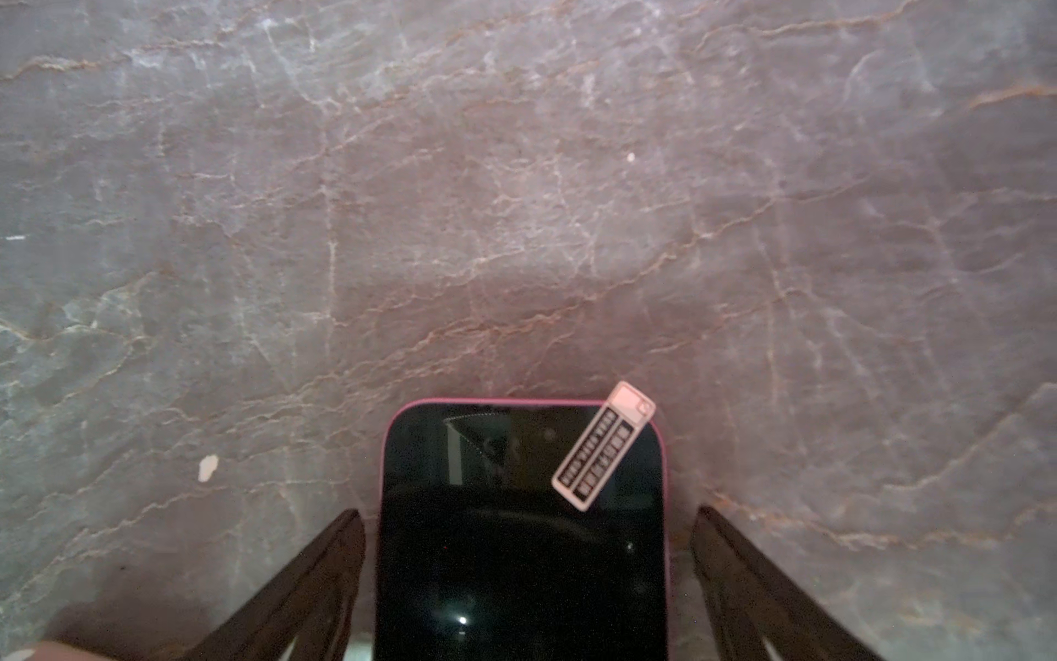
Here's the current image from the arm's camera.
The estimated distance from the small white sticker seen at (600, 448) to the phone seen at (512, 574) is 35 mm.
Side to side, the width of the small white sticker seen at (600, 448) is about 11 mm.
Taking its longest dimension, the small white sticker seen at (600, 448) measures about 30 mm.
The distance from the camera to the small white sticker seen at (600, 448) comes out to 91 mm.
